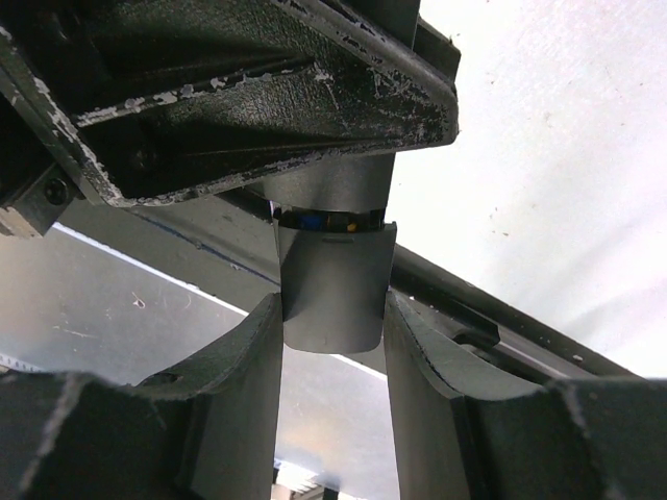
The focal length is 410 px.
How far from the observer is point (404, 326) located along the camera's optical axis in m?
0.105

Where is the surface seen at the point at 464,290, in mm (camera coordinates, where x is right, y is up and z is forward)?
(110, -32, 354)

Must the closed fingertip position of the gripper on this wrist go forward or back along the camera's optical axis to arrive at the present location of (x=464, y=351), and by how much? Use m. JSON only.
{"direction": "back", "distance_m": 0.059}

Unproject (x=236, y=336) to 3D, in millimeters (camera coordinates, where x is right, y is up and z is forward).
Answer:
(-25, -20, 98)

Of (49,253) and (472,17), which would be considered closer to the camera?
(472,17)

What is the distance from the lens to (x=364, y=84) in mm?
67

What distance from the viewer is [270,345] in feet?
0.351

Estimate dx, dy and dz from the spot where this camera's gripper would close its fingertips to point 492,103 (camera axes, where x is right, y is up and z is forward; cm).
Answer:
(9.3, 10.5, 9.1)

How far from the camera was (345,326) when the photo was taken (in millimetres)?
144

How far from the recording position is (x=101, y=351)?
0.524 metres

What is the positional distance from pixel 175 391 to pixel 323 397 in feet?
1.562

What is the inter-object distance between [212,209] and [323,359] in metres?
0.214

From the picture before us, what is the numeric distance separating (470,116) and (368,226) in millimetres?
157

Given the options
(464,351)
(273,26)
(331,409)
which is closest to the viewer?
(273,26)

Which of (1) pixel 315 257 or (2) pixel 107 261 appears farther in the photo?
(2) pixel 107 261

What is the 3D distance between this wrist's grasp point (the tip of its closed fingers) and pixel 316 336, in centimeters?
1.5

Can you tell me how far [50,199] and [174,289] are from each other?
0.357 m

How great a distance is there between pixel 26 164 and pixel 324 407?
512 millimetres

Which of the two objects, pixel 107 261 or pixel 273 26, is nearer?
pixel 273 26

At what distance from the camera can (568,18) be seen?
20.6 centimetres

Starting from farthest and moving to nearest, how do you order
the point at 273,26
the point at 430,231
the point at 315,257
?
the point at 430,231 > the point at 315,257 > the point at 273,26

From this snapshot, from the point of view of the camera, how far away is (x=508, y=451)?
0.149 ft

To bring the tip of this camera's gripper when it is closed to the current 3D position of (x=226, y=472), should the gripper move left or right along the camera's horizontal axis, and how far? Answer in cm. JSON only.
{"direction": "left", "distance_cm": 1.8}

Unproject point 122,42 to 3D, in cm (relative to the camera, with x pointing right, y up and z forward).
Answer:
(-3.5, 3.5, 6.6)

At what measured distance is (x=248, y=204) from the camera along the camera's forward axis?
1.071 ft

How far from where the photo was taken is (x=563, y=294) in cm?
33.2
